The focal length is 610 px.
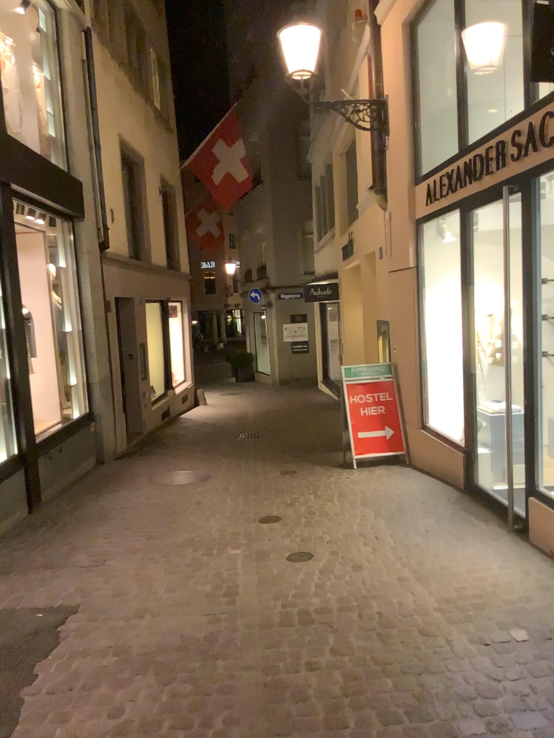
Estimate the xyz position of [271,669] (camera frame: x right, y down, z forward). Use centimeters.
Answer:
(-2, 143, 285)

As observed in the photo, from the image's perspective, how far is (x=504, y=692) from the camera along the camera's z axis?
2555 mm

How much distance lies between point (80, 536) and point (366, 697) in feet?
9.86

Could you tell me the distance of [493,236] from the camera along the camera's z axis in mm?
4352

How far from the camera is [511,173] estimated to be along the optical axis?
4.22 m

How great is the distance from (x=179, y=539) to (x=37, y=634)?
62.7 inches

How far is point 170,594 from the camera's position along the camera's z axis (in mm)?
3711

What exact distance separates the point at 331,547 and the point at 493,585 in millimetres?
1185

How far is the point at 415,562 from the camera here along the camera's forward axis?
13.1ft

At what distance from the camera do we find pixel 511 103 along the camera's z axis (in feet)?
13.9

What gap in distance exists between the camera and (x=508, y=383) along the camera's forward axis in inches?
168

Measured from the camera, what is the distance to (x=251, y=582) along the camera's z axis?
3.84 m

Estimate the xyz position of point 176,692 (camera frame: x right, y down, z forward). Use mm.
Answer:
(-439, 1459, 2701)

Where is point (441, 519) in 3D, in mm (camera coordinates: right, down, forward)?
(1271, 1213, 4703)

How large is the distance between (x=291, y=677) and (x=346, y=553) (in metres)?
1.53

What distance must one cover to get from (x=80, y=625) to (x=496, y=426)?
3051 millimetres

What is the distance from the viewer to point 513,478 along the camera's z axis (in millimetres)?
4273
